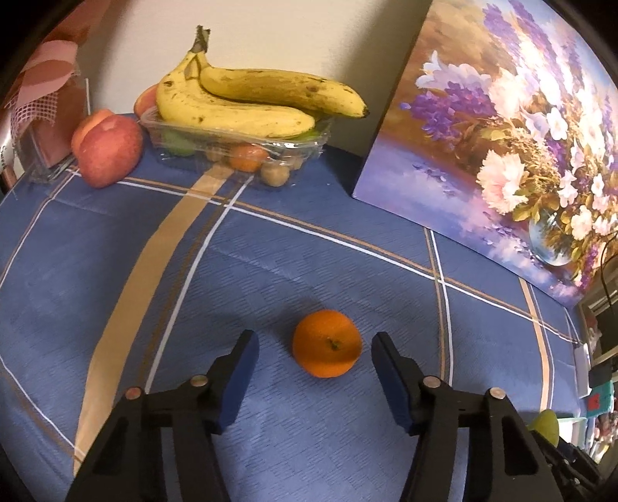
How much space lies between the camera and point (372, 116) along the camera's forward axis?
0.238 metres

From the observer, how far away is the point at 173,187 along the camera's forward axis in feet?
0.592

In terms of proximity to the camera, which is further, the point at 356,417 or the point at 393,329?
the point at 393,329

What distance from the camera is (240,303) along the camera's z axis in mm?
144

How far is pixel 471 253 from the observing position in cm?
24.3

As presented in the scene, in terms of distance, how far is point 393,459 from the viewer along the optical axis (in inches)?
4.41

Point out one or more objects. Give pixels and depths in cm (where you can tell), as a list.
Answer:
- small orange (326, 343): 11.8 cm
- clear plastic tray (309, 148)
- red apple (108, 150)
- flower painting (502, 134)
- mango (544, 424)
- blue checked cloth (309, 250): 17.9 cm

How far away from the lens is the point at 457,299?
195 millimetres

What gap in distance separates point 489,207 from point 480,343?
14.9cm

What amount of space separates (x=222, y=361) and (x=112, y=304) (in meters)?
0.105

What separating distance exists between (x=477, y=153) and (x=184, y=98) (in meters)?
0.285

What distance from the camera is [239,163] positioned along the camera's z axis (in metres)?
0.202

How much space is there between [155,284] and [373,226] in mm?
187

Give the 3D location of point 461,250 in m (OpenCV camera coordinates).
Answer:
(0.176, -0.025, 0.240)

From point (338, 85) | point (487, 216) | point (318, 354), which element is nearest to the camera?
point (318, 354)

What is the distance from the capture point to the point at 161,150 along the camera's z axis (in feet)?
0.621

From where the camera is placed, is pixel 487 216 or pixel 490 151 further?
pixel 487 216

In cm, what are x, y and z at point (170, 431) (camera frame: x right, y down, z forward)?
(-7.9, 9.0, 9.2)
